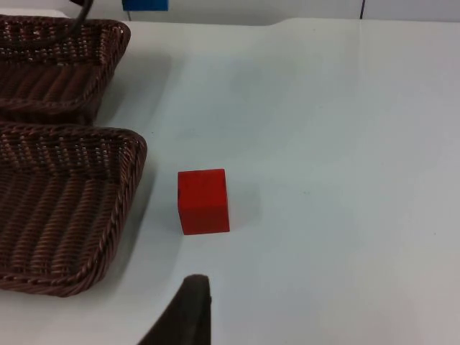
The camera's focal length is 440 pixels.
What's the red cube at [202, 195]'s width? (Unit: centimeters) 4.8 centimetres
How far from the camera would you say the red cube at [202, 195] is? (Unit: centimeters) 43.7 centimetres
